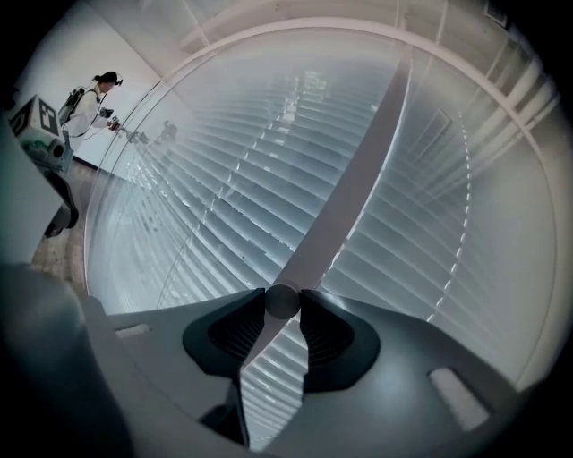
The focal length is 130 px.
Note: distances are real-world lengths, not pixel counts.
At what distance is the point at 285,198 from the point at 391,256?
0.469ft

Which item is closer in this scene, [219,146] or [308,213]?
[308,213]

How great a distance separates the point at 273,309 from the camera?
10.0cm

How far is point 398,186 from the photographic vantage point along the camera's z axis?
0.436ft

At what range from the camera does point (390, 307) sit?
4.45 inches

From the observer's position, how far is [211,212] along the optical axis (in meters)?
0.196

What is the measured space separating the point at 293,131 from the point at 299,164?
0.231 ft

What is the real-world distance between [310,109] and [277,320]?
0.309 m

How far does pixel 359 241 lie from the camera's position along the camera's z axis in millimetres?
131

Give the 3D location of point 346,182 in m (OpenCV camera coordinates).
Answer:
(0.060, -0.043, 0.125)

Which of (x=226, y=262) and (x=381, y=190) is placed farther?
(x=226, y=262)

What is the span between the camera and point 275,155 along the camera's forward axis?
7.47 inches

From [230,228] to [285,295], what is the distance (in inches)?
4.83

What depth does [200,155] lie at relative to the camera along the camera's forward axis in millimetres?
235

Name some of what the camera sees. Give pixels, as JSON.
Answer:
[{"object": "long grey tilt wand", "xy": [354, 178]}]

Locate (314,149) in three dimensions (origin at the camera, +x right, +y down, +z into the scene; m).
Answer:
(0.042, -0.109, 0.176)

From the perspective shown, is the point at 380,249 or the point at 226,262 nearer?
the point at 380,249

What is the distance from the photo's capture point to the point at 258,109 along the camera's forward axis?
22.6cm
